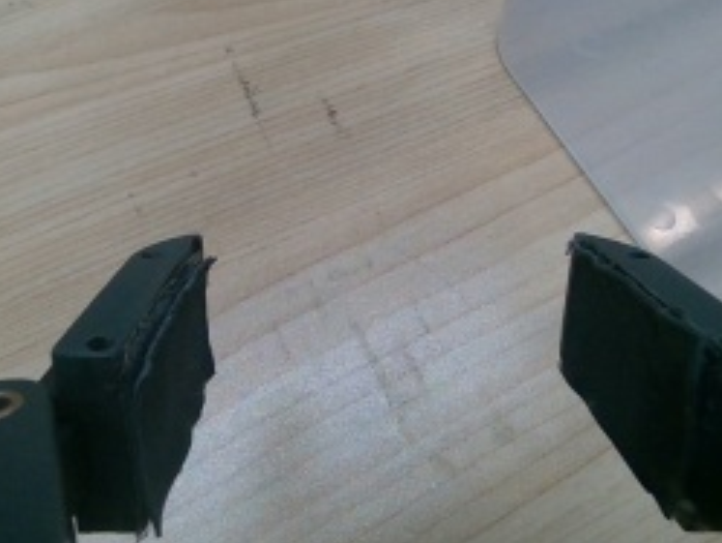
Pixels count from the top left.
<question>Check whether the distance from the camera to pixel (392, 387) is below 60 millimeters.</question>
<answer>no</answer>
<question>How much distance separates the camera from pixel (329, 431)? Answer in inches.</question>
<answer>6.0</answer>
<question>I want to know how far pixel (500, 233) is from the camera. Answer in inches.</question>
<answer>6.8</answer>
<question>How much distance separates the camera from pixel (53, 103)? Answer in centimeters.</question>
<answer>18.9</answer>
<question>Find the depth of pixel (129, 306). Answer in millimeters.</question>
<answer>77</answer>
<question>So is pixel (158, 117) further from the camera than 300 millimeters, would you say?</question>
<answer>no</answer>
